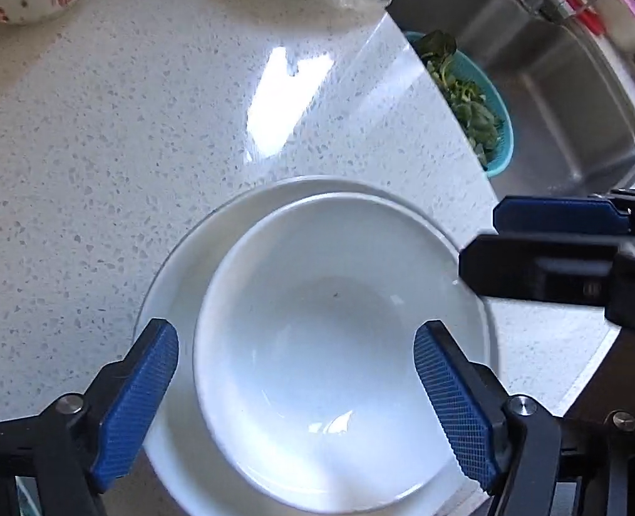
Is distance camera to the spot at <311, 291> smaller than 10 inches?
Yes

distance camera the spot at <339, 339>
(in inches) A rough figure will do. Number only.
7

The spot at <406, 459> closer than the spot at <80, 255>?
Yes

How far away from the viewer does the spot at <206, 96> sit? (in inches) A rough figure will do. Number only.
10

